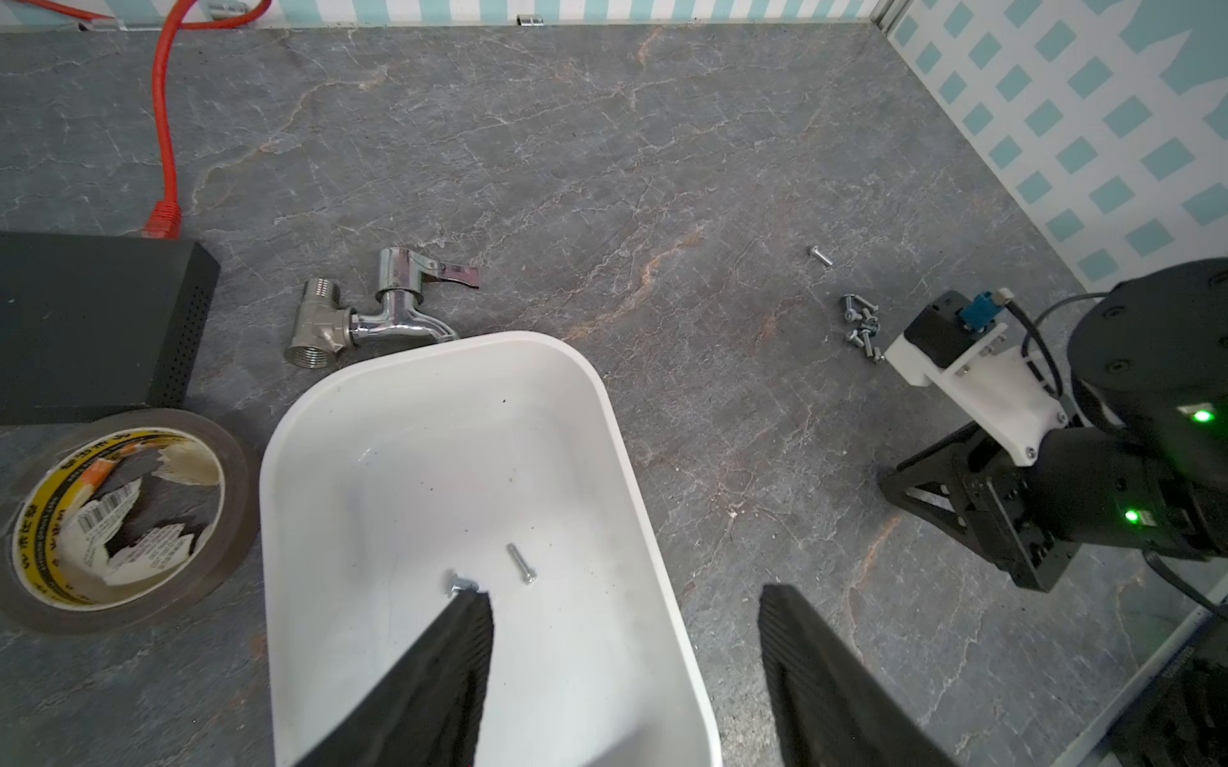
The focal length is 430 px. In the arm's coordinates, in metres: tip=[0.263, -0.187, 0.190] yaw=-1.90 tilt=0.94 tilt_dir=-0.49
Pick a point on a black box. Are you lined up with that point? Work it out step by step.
Black box: pixel (151, 283)
Going straight down, the gripper lands at: (555, 603)
Error right in the image ≈ -0.242 m
Error up in the image ≈ 0.155 m
Image right, in the arm's axes = (cos(yaw), sin(yaw)) = (cos(-1.90), sin(-1.90)) = (-0.323, -0.946)
Image up, in the arm's axes = (-sin(yaw), cos(yaw)) = (0.946, -0.323)
Move = error right × image right + error up × image up = -0.242 × (-0.323, -0.946) + 0.155 × (0.946, -0.323) = (0.225, 0.179) m
Goal = tip + move = (0.263, -0.187) + (0.225, 0.179) = (0.488, -0.008) m
Distance to move = √(0.225² + 0.179²) = 0.288 m
Lined up (within 0.02 m)? 0.288 ≥ 0.02, so no
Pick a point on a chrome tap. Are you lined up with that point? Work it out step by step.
Chrome tap: pixel (330, 328)
Going straight down, the gripper lands at: (555, 603)
Error right in the image ≈ -0.148 m
Error up in the image ≈ 0.142 m
Image right, in the arm's axes = (cos(yaw), sin(yaw)) = (cos(-1.90), sin(-1.90)) = (-0.323, -0.946)
Image up, in the arm's axes = (-sin(yaw), cos(yaw)) = (0.946, -0.323)
Move = error right × image right + error up × image up = -0.148 × (-0.323, -0.946) + 0.142 × (0.946, -0.323) = (0.182, 0.094) m
Goal = tip + move = (0.263, -0.187) + (0.182, 0.094) = (0.445, -0.093) m
Distance to move = √(0.182² + 0.094²) = 0.205 m
Lined up (within 0.02 m)? 0.205 ≥ 0.02, so no
